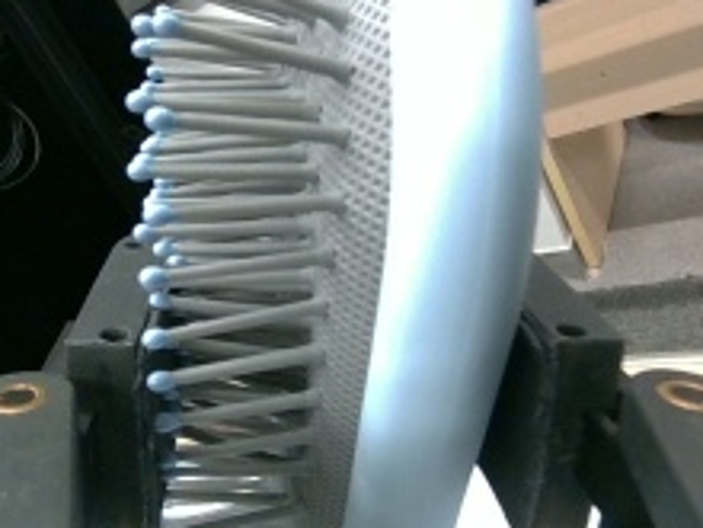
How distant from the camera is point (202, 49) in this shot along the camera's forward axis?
8.6cm

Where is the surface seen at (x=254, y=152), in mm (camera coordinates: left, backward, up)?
(12, -86, 14)

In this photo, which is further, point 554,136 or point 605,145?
point 605,145

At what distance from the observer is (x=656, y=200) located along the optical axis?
169.0 centimetres

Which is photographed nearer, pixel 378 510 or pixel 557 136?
pixel 378 510

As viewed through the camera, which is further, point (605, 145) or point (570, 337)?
point (605, 145)

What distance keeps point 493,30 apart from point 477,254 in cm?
2.1

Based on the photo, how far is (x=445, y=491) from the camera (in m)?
0.08

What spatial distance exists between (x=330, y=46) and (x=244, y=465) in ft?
0.17

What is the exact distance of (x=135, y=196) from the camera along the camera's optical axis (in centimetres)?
148.9

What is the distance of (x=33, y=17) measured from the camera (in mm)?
1274

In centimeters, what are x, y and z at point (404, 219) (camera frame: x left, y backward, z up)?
(-0.5, -7.0, 0.4)

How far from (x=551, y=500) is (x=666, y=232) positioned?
163.7cm

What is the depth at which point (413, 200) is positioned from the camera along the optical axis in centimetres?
6.9

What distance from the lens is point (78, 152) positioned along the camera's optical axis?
146.3 cm

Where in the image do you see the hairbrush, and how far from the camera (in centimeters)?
(410, 219), 7.0 centimeters

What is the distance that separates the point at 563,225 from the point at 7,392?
153.8 cm

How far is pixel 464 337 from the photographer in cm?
7.2
